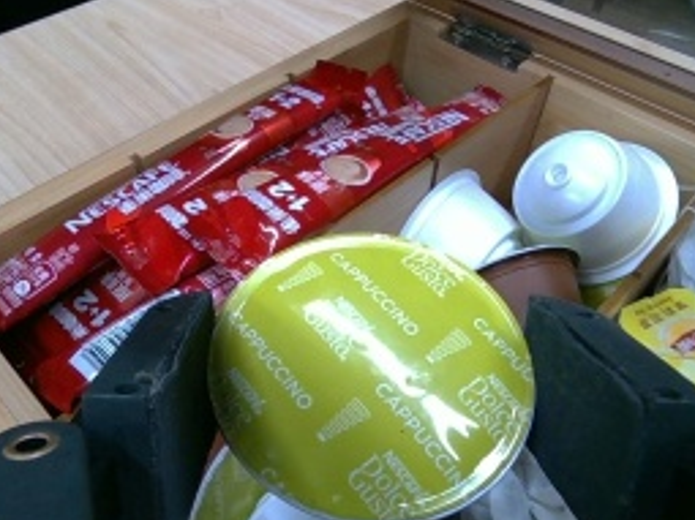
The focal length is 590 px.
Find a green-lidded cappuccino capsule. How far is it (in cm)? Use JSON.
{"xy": [372, 382], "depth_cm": 7.9}
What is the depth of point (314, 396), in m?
0.079
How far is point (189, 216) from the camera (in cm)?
16.6
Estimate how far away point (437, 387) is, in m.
0.080
